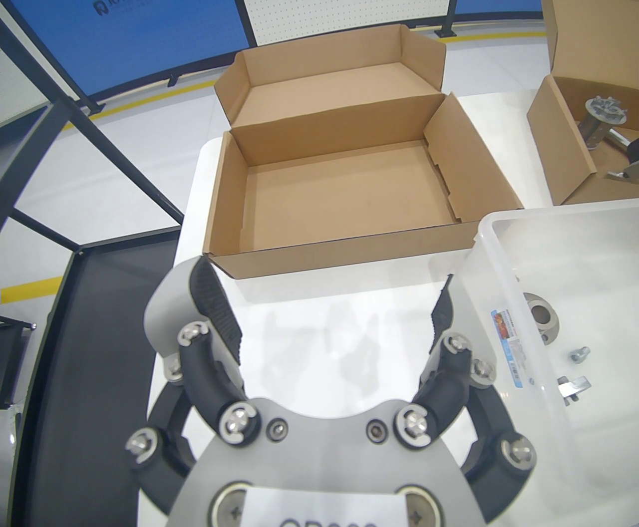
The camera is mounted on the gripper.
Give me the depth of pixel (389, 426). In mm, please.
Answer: The depth of pixel (389, 426) is 61 mm.
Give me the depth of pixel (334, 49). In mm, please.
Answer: The depth of pixel (334, 49) is 422 mm.
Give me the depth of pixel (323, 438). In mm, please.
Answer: The depth of pixel (323, 438) is 61 mm.
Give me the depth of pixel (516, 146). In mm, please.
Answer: The depth of pixel (516, 146) is 342 mm.
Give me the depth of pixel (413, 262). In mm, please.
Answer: The depth of pixel (413, 262) is 283 mm.
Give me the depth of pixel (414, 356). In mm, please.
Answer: The depth of pixel (414, 356) is 240 mm.
